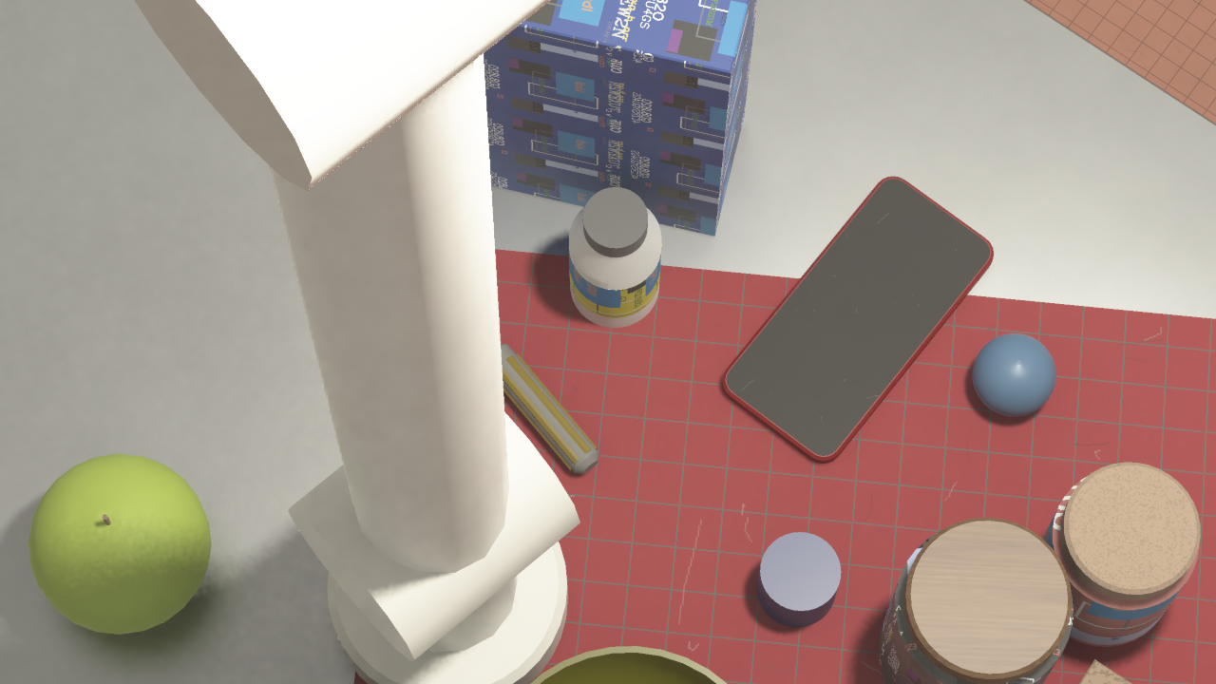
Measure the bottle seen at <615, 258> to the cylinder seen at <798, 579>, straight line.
0.17m
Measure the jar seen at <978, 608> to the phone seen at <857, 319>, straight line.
0.20m
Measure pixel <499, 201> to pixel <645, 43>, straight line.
0.22m
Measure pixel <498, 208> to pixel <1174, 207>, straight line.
0.33m
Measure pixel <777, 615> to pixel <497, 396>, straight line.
0.38m
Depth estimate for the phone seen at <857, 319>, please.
1.58m
